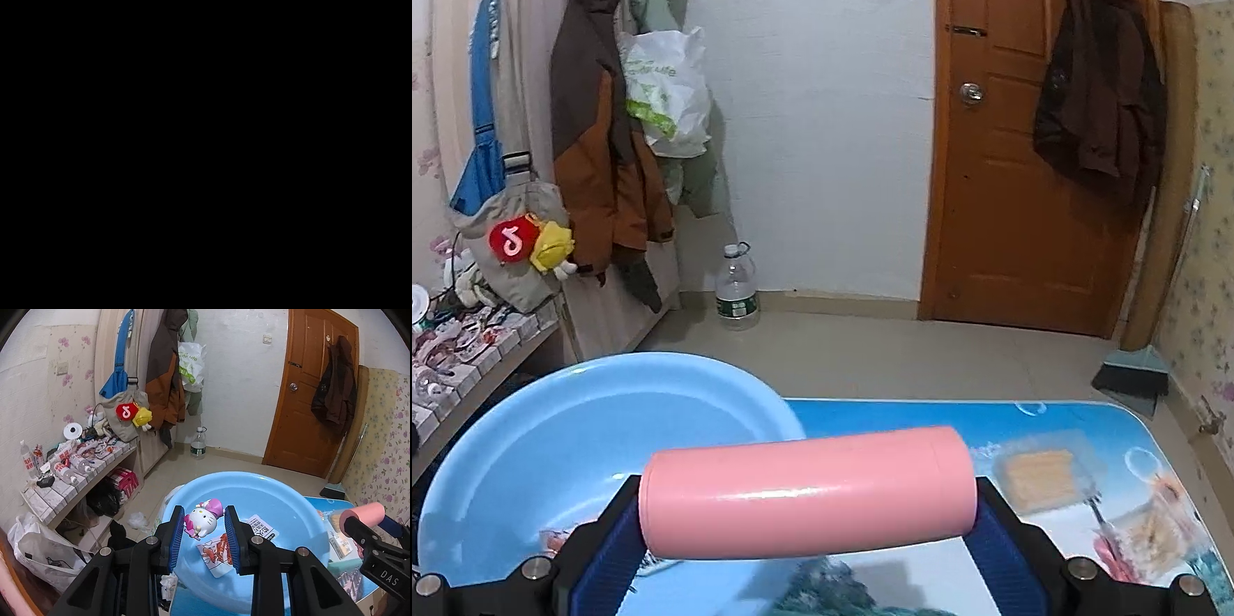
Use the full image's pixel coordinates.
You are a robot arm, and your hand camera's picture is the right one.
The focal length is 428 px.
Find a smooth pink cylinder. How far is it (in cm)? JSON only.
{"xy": [808, 494], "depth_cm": 9.6}
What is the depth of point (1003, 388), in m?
1.235
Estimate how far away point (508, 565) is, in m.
0.212
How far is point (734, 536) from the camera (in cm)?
9.5
